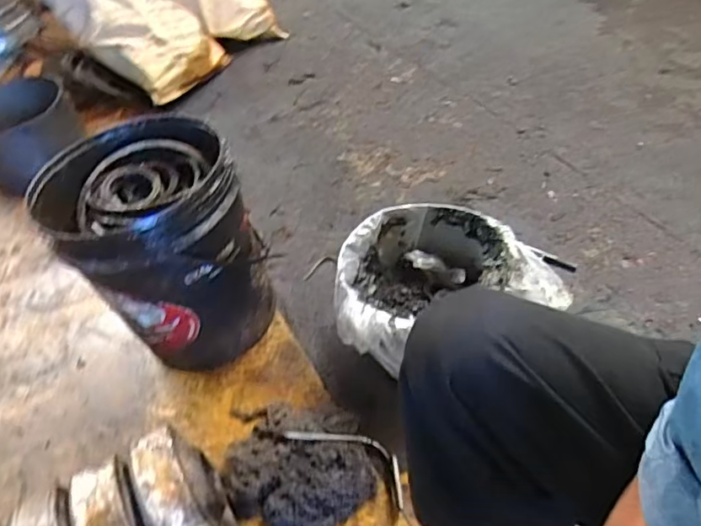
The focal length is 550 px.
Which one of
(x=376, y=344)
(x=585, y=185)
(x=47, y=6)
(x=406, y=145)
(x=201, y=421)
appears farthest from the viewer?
(x=47, y=6)

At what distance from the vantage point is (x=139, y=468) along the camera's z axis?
0.751 meters

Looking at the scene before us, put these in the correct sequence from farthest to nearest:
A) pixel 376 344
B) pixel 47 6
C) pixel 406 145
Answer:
pixel 47 6, pixel 406 145, pixel 376 344

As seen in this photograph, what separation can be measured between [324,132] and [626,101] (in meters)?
0.904

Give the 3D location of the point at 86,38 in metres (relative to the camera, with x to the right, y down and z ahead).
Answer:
(-0.821, -0.703, 1.796)

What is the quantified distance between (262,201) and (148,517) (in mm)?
924

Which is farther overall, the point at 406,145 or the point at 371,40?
the point at 371,40

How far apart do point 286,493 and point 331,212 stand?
68.6 cm

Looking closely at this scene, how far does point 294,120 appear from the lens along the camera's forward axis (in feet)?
5.588

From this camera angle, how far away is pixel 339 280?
91.3 cm

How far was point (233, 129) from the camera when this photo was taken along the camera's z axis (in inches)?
69.96

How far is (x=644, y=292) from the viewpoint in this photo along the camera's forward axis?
3.445 feet

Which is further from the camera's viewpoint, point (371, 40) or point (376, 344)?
point (371, 40)

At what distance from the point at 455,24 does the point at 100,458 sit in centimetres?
196.1

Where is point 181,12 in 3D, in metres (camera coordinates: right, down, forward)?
(-0.559, -0.837, 1.887)

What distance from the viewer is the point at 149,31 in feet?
6.056

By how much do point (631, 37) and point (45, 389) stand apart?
2.010 meters

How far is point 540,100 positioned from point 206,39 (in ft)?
3.906

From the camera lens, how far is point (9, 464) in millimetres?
1006

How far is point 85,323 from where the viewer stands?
119.3 cm

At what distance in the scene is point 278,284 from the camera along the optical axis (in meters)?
1.175

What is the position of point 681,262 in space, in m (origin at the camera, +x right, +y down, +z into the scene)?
(0.694, -0.001, 1.096)

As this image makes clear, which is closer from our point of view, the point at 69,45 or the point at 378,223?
the point at 378,223
